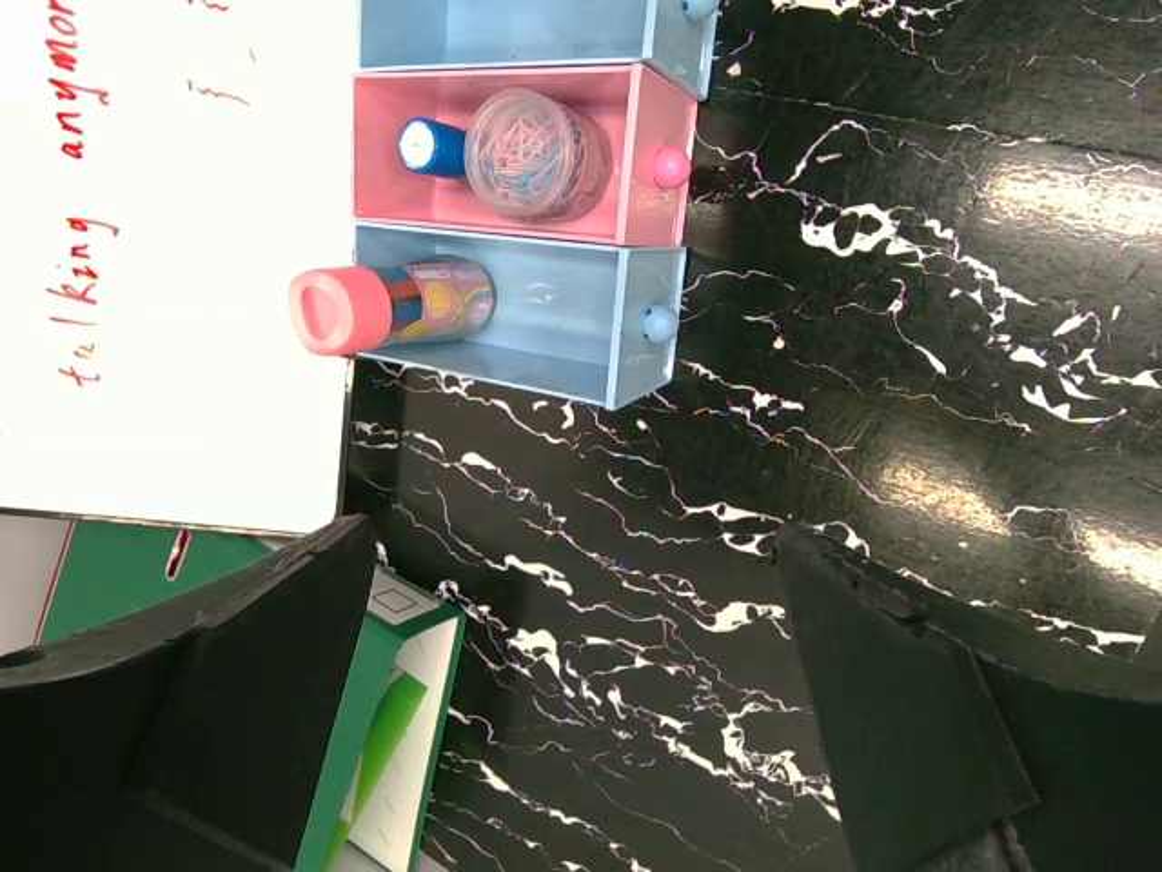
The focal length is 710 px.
Prompt: Would you mind estimating how wide the blue-capped small tube is?
Response: 3.3 centimeters

Prompt: how far is the pink-capped cylinder at (391,306) from the blue-capped small tube at (431,146) in real life
Response: 8.4 centimeters

